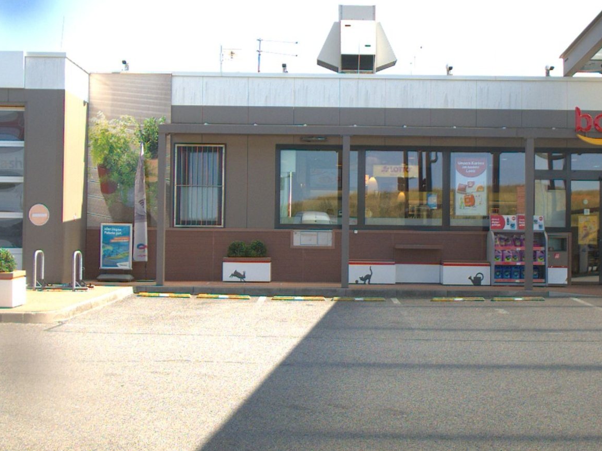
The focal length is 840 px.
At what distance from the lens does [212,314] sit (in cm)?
1344

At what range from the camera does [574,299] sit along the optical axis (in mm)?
15639

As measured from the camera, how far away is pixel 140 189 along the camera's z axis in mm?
18147

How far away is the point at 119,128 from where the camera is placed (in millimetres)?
18332

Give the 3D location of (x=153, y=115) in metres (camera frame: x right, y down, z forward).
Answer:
(-3.21, -2.30, 18.31)

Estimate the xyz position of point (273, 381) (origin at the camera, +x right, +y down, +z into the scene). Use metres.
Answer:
(-0.26, 1.41, 7.96)

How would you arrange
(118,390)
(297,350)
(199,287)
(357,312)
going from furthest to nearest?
(199,287), (357,312), (297,350), (118,390)

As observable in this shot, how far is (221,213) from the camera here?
1815cm

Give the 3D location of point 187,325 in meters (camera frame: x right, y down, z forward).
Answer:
(-1.58, 1.33, 11.76)

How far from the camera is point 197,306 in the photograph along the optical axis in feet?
47.7

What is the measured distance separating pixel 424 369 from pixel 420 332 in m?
2.69

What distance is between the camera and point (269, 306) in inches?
571

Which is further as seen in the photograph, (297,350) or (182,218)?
(182,218)

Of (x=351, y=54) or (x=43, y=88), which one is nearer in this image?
(x=43, y=88)

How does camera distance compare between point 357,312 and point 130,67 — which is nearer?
point 357,312

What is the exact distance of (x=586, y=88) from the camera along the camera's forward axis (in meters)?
18.2

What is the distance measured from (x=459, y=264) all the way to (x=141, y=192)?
699cm

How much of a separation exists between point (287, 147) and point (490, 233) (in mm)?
4736

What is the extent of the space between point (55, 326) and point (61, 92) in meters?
6.60

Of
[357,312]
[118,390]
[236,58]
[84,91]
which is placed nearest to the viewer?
[118,390]

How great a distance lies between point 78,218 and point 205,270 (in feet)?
9.36

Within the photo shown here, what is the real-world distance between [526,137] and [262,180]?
5.65m

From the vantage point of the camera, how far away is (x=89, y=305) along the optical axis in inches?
520
